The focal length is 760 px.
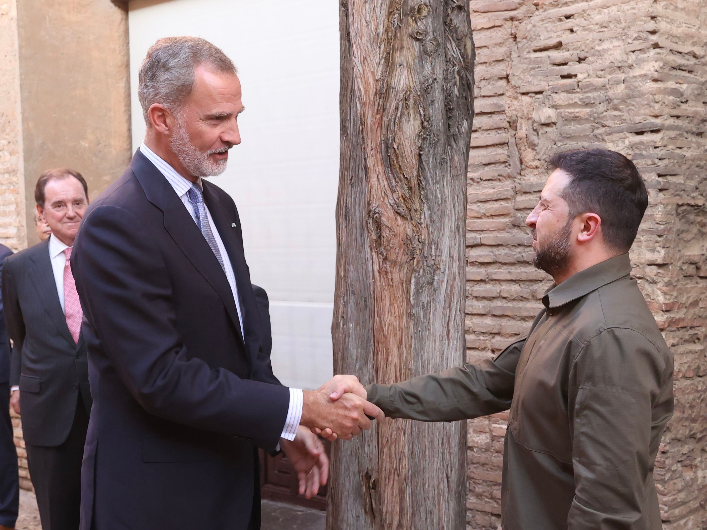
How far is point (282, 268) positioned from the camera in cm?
533

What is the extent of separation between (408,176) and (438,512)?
1.09 m

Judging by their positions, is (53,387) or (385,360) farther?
(53,387)

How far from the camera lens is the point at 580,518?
173cm

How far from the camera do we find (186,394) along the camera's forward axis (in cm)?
200

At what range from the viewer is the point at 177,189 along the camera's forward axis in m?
2.24

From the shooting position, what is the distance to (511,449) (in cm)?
204

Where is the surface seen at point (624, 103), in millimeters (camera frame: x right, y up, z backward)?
(1266, 753, -3531)

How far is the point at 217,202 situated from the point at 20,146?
13.5 feet

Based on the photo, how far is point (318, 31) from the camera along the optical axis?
197 inches

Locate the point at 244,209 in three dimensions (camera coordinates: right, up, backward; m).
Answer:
(-0.80, 0.41, -5.58)

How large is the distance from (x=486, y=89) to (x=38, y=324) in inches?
103

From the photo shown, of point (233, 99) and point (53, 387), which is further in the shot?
point (53, 387)

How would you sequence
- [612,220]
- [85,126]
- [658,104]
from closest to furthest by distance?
[612,220] → [658,104] → [85,126]

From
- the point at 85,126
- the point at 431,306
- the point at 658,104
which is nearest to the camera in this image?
the point at 431,306

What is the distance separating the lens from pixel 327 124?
4.98 metres

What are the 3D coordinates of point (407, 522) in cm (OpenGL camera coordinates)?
(17, -83, -245)

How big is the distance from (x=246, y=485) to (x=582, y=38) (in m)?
2.64

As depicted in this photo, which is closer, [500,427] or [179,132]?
[179,132]

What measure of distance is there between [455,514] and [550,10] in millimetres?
2528

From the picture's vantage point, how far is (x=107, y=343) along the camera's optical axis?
201 centimetres

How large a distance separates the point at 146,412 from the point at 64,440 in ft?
6.11

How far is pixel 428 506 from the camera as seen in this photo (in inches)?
96.2
